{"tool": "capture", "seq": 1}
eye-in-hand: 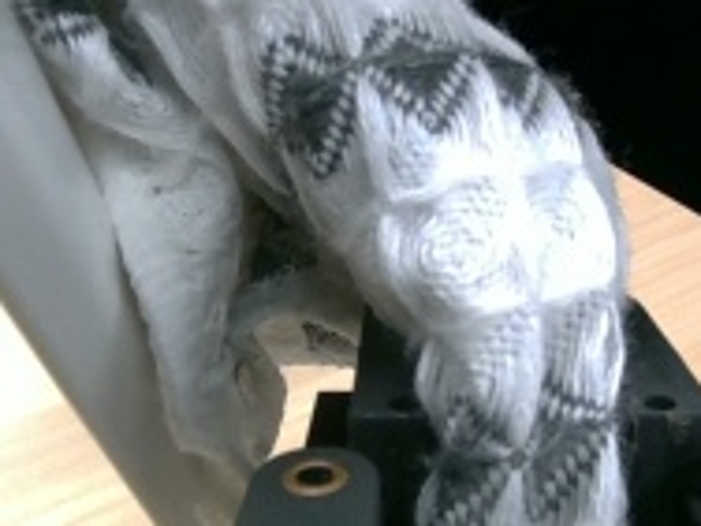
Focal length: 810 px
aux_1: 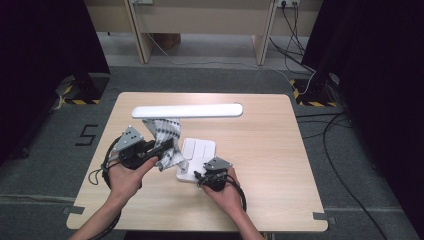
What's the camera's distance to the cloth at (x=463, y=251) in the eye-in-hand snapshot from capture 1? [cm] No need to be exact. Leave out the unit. 7
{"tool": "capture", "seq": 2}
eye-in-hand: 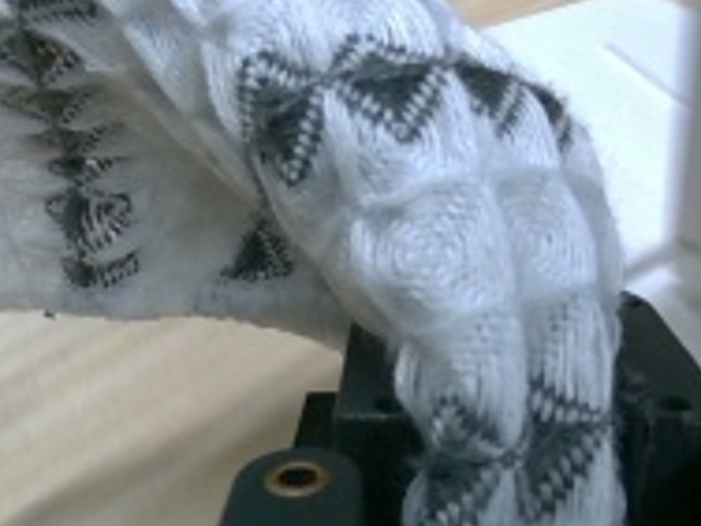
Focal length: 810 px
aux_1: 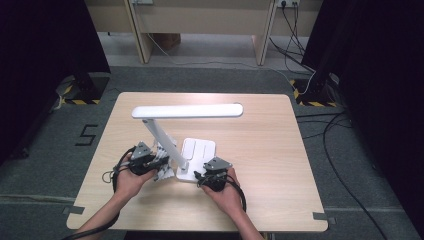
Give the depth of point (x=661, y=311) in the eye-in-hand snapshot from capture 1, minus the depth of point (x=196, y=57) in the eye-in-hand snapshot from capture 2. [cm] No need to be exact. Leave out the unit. 42
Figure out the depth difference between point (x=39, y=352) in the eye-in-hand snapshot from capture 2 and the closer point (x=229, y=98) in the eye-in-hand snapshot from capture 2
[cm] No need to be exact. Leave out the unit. 11
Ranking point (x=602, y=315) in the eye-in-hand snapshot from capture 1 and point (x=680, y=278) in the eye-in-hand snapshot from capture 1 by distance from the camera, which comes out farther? point (x=680, y=278) in the eye-in-hand snapshot from capture 1
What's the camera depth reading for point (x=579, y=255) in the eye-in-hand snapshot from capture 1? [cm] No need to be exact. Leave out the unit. 8
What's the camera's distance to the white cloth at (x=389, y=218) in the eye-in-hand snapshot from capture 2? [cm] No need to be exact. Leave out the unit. 7
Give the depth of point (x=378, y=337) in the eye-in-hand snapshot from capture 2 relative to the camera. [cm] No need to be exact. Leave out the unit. 9
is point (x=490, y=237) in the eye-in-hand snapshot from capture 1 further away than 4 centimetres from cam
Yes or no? Yes
